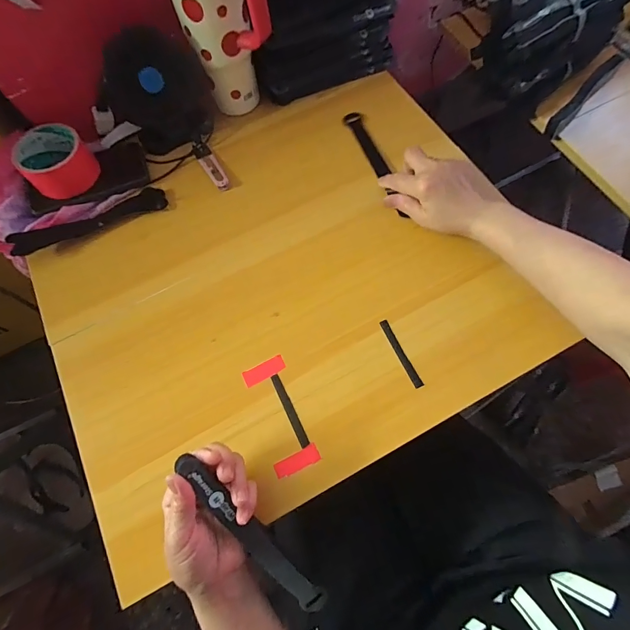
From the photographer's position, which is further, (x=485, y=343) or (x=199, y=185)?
(x=199, y=185)

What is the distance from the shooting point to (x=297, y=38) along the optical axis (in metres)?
0.58

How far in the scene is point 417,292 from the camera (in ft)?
1.42

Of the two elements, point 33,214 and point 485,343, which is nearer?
point 485,343

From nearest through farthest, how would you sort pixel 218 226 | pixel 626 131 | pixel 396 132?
pixel 218 226
pixel 396 132
pixel 626 131

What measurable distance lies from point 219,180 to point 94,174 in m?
0.18

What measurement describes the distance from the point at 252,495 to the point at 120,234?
15.08 inches

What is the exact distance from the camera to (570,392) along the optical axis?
874 millimetres

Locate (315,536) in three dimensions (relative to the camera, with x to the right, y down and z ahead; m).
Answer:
(0.001, 0.300, 0.493)

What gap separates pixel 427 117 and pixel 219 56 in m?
0.30

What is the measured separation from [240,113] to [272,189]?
15.6 cm

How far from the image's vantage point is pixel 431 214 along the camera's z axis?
440mm

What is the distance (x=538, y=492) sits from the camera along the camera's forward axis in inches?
18.51

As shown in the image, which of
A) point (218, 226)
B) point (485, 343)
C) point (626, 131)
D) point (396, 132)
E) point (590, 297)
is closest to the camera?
point (590, 297)

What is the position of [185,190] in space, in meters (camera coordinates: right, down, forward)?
(-0.184, -0.177, 0.518)

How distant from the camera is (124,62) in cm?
46.1

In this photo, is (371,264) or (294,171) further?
(294,171)

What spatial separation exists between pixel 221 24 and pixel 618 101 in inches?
25.77

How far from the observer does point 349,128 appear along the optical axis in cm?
53.5

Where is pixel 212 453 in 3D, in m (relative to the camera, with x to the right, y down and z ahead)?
(-0.091, 0.123, 0.323)

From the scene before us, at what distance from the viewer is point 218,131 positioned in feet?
1.82

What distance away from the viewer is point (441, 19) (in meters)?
0.67

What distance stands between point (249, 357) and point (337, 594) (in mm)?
313
